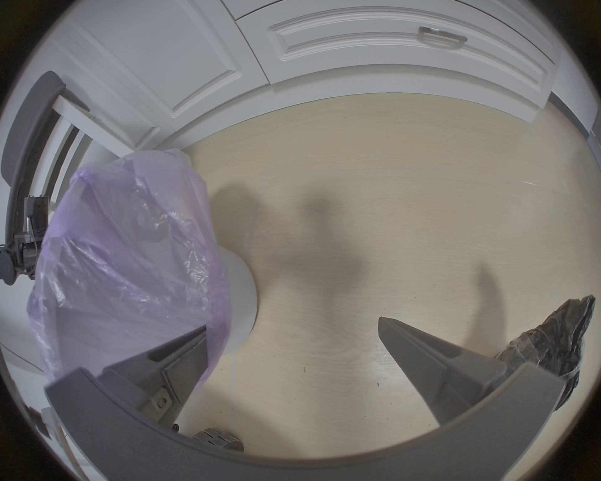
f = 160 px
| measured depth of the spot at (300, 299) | 218 mm. |
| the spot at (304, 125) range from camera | 328 mm. |
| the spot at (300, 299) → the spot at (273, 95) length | 486 mm. |
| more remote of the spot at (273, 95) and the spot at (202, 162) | The spot at (202, 162). |
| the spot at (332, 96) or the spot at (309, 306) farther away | The spot at (332, 96). |
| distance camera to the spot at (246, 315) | 210 mm. |
